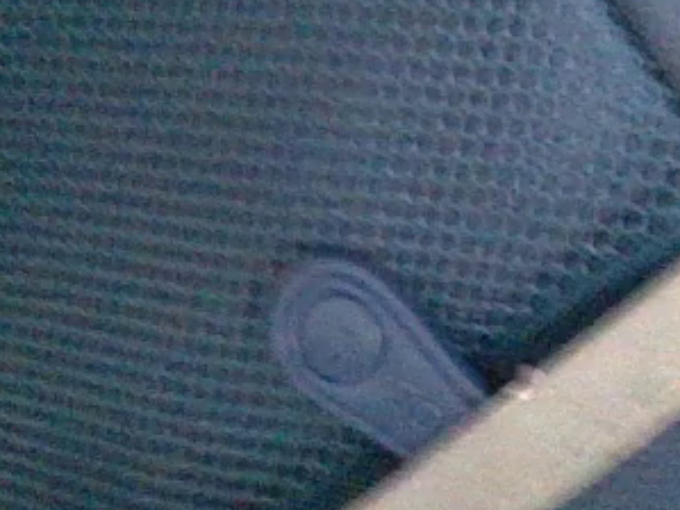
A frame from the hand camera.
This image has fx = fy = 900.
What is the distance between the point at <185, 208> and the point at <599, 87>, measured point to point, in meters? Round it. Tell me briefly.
Measured in 3D, the distance from the point at <185, 208> to the point at <599, 87> is 0.04 m.
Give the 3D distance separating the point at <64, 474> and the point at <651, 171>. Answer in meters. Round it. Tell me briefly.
Taking depth into account, the point at <64, 474> and the point at <651, 171> are 0.07 m apart.
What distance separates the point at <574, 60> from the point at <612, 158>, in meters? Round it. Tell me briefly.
The point at <612, 158> lies at a distance from the point at <574, 60> of about 0.01 m.
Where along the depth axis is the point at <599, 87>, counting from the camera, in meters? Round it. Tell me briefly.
The camera is separated from the point at <599, 87> by 0.08 m.
